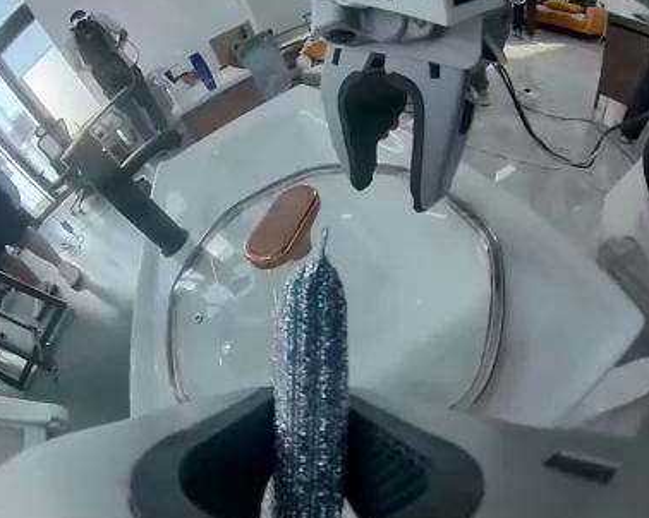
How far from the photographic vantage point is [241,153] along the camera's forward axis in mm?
442

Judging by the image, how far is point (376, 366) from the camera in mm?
174

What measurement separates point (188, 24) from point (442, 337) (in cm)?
397.0

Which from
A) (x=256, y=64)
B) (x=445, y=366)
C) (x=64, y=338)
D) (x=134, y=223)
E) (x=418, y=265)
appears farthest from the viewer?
(x=256, y=64)

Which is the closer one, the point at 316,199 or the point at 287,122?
the point at 316,199

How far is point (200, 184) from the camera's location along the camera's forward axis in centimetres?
41.0

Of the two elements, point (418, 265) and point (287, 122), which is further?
point (287, 122)

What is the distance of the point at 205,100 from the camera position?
99.1cm

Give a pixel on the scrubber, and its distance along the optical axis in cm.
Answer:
[309, 400], 7.4 cm

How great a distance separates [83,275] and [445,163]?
2188 mm

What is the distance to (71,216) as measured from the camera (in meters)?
2.267

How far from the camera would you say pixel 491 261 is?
0.599 ft

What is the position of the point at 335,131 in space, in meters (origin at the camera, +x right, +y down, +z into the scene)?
(0.011, -0.104, 0.196)

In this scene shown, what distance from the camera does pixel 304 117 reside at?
45.2cm

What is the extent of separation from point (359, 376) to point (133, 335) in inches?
9.50

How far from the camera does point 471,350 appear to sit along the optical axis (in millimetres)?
153

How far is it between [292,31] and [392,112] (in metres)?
4.032

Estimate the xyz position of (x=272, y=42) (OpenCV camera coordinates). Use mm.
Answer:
(-585, -2699, 2555)
